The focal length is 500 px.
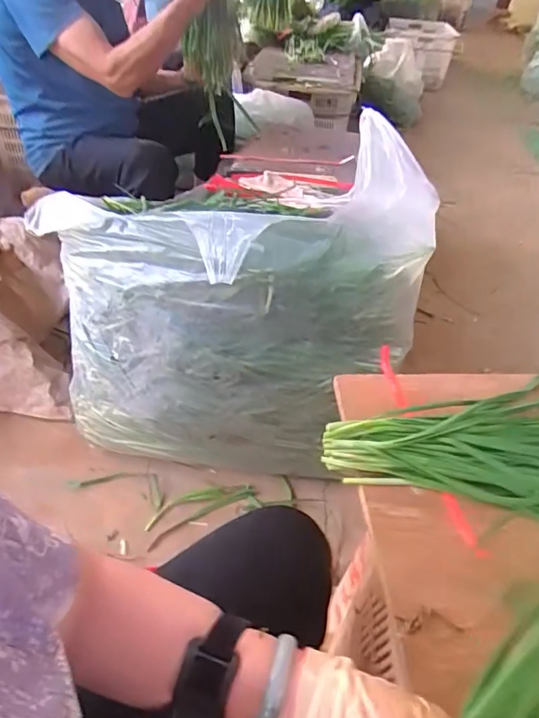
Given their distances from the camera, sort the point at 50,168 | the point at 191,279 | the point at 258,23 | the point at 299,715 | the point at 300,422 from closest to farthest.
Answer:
the point at 299,715, the point at 191,279, the point at 300,422, the point at 50,168, the point at 258,23

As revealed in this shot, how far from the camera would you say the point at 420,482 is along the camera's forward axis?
1.853ft

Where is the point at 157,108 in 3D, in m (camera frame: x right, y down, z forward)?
(-0.307, -0.685, 1.369)

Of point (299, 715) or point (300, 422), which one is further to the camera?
point (300, 422)

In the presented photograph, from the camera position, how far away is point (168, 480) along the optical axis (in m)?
1.034

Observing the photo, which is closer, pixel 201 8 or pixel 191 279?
pixel 191 279

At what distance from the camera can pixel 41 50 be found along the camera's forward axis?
3.558 ft

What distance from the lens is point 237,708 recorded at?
0.332 metres

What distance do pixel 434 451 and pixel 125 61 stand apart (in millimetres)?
935

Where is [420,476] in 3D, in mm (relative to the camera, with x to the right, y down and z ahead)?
(169, 132, 562)

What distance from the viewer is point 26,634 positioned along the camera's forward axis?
269 millimetres

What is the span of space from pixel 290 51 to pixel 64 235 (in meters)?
1.864

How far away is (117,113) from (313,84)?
103.7 centimetres

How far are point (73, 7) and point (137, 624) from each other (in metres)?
1.102

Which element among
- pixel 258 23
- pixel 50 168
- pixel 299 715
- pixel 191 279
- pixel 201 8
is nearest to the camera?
pixel 299 715

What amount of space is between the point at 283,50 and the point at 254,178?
5.036 ft

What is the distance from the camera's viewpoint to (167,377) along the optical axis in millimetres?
867

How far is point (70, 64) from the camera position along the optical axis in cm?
108.1

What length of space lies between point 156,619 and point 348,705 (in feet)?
0.450

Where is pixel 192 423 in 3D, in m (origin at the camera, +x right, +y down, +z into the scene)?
(-0.138, 0.116, 0.900)

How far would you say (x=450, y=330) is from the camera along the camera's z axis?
1.501m

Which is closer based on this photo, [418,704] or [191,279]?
[418,704]

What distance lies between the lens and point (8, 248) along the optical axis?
1214 millimetres
